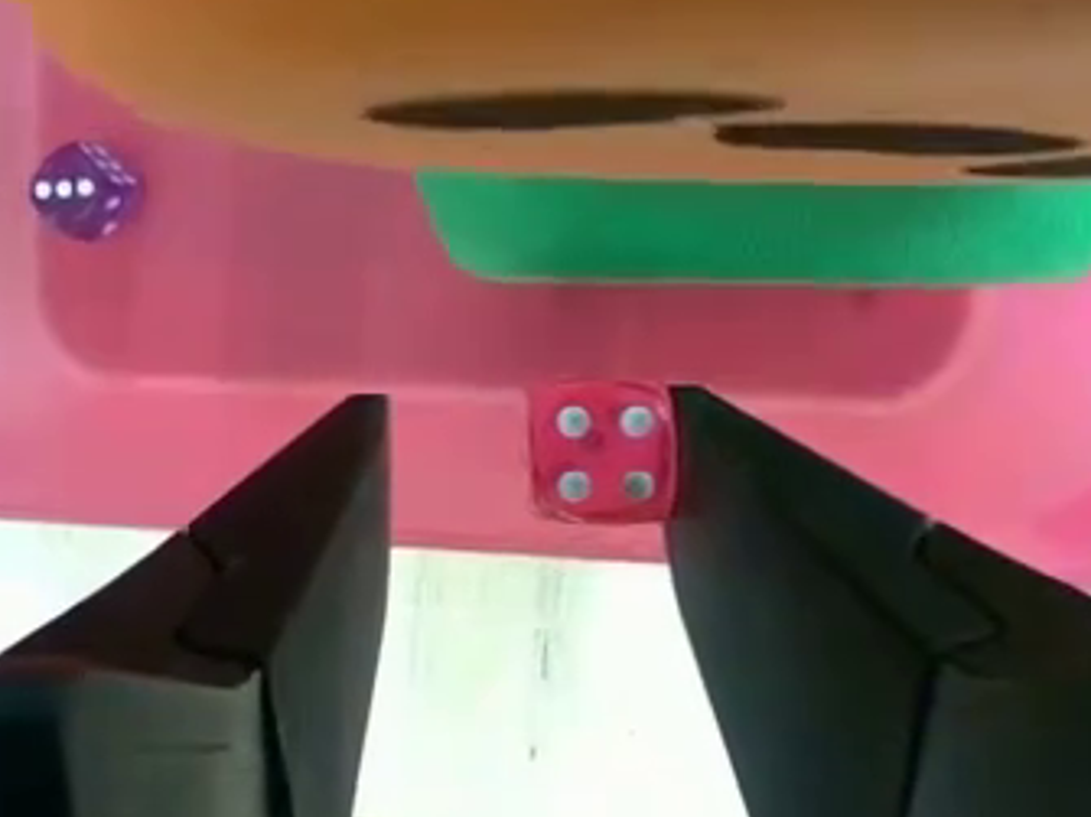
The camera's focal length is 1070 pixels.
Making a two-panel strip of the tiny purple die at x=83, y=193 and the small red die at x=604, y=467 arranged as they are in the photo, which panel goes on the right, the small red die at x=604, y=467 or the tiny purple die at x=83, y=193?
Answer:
the small red die
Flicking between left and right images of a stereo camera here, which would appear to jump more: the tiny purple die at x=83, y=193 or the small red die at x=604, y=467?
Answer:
the small red die
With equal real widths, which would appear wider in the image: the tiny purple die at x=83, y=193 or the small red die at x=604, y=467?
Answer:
the small red die
